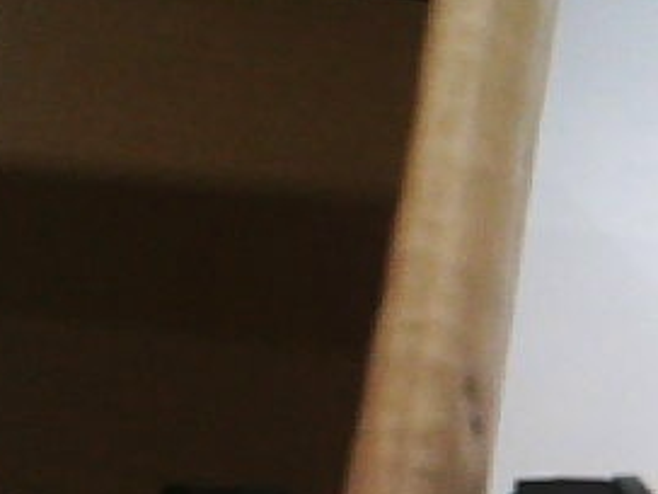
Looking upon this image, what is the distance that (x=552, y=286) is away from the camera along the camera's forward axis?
0.40m

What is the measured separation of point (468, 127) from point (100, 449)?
0.27 metres

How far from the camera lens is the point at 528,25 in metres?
0.10

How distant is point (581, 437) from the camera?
380 mm

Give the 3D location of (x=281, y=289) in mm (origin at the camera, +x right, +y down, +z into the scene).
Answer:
(-13, 12, 350)

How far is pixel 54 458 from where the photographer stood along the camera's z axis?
344 mm

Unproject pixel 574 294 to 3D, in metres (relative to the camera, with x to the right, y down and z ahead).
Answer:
(0.081, 0.015, 0.394)

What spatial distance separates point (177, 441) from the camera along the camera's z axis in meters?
0.34

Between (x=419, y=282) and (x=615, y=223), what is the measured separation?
322 mm

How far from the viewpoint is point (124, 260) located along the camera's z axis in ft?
1.17

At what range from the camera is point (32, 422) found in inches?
13.70

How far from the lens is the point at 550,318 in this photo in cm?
39.3

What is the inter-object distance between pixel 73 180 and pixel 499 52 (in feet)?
0.93

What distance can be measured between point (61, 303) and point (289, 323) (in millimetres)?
67

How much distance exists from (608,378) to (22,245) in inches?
7.30

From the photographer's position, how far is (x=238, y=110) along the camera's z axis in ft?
1.20

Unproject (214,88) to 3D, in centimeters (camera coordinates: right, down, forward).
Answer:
(-3.4, -4.8, 36.7)

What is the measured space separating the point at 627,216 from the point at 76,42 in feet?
0.61
